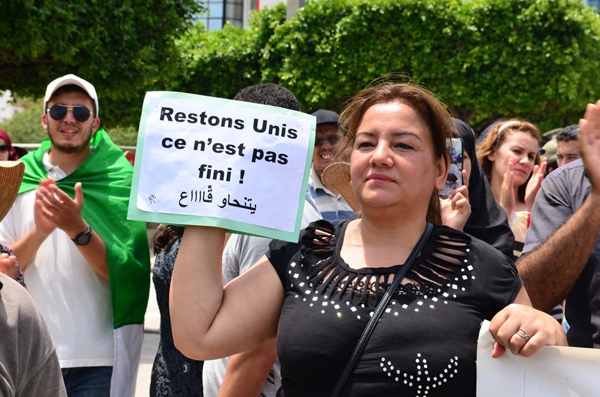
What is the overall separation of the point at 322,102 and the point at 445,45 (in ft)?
10.8

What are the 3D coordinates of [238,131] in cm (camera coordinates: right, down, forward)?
(-16, -17, 201)

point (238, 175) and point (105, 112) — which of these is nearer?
point (238, 175)

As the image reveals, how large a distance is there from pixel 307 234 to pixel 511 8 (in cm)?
1709

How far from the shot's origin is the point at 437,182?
7.36 feet

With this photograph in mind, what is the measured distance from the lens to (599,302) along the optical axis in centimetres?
256

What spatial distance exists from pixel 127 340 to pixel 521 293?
8.58 feet

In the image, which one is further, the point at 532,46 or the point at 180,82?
the point at 180,82

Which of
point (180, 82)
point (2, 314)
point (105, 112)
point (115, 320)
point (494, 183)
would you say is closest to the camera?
point (2, 314)

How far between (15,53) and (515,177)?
254 inches

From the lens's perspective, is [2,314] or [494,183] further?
[494,183]

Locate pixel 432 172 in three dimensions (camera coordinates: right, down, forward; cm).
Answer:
(37, -7, 215)

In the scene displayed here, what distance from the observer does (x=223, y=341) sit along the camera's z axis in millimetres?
1987

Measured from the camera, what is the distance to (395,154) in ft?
6.77

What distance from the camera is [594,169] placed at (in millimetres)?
2227

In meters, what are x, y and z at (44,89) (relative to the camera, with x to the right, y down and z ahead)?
(-3.50, -1.49, 10.67)

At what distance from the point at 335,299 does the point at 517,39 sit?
16969mm

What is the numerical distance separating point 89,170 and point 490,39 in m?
15.2

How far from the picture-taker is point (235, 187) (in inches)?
78.2

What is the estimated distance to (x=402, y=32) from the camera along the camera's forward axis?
18.3 meters

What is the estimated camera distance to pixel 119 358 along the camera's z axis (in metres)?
4.04

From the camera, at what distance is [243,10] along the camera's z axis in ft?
172

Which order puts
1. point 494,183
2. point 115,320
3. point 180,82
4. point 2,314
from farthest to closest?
point 180,82 → point 494,183 → point 115,320 → point 2,314
